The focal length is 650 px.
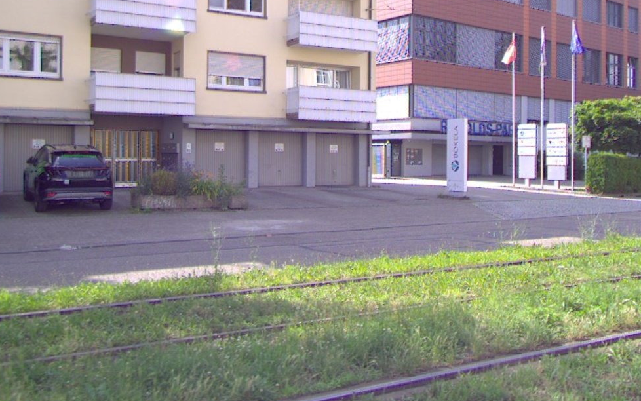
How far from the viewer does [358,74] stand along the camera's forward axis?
27.4 metres

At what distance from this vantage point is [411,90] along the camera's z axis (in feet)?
132

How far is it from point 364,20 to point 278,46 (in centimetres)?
374

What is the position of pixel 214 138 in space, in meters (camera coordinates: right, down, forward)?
(-4.07, -2.27, 24.48)

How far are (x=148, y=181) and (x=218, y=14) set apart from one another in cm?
900

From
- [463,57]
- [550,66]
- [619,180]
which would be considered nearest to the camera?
[619,180]

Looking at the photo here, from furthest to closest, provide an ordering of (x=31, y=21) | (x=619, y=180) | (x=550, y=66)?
(x=550, y=66), (x=619, y=180), (x=31, y=21)

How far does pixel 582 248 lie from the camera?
35.1 ft

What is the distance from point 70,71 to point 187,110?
14.0 feet

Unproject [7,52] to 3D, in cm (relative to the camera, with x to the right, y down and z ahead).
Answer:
(-1255, -570, 2509)

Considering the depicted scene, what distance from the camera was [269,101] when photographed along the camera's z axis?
25192mm

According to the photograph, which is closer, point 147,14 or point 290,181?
point 147,14

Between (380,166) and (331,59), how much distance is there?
43.0ft

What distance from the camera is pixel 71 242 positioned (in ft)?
40.1

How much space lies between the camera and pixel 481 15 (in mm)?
43985

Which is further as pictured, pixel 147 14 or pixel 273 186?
pixel 273 186

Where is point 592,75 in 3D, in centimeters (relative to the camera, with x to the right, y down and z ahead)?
(2250, -1000, 5364)

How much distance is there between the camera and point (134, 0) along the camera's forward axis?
21.1 m

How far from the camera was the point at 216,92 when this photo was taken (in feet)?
78.8

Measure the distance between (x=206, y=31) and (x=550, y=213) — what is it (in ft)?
44.6

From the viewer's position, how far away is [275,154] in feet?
84.9

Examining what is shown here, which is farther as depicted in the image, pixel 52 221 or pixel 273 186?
pixel 273 186

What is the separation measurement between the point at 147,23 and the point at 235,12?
3.82 m
